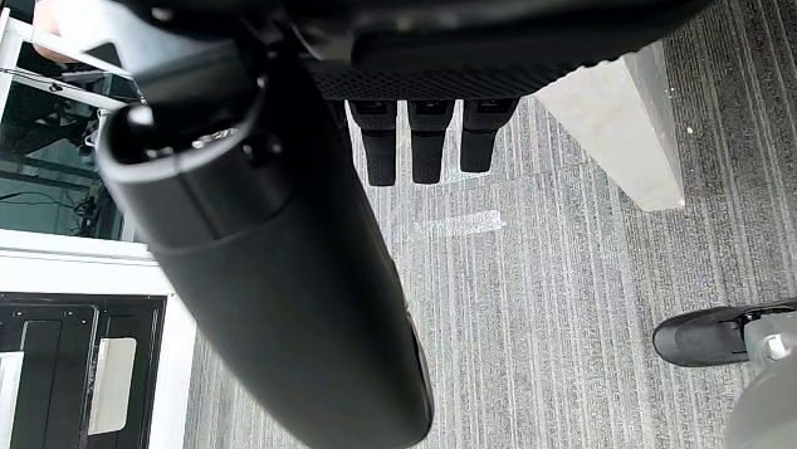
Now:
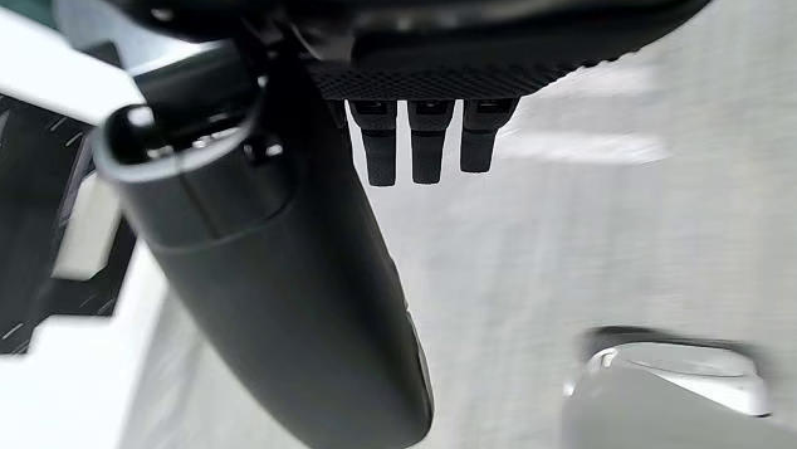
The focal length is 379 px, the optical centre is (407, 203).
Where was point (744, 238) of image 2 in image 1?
[619, 255]
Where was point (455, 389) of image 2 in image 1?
[471, 439]
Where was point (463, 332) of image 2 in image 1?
[462, 389]
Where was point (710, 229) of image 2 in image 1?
[595, 255]
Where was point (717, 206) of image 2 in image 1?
[593, 236]
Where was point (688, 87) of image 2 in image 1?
[546, 151]
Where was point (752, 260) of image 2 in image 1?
[629, 271]
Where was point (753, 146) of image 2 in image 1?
[601, 183]
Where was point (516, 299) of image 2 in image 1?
[489, 350]
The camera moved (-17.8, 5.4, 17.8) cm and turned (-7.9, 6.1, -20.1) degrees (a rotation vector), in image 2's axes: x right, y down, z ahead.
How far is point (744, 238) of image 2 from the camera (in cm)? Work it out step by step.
Match in image 1: (619, 255)
Lens distortion: small
Without the rotation = (619, 255) rotated by (7.9, -6.1, 20.1) degrees = (546, 260)
Disparity in x = 546 - 744 = -198 px
Pixels from centre = 546 - 407 = 139 px
Depth = (focal length * move right - pixels from centre * move ahead) / disparity = (379 * (-17.8) - 139 * 17.8) / (-198) = (-6746.2 - 2474.2) / (-198) = -9220.4 / (-198) = 46.6 cm
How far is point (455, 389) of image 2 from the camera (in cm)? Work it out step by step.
Match in image 1: (471, 439)
Lens distortion: small
Without the rotation = (471, 439) rotated by (7.9, -6.1, 20.1) degrees = (358, 373)
Disparity in x = 358 - 455 = -97 px
Pixels from centre = 358 - 407 = -49 px
Depth = (focal length * move right - pixels from centre * move ahead) / disparity = (379 * (-17.8) - (-49) * 17.8) / (-97) = (-6746.2 - (-872.2)) / (-97) = -5874 / (-97) = 60.6 cm
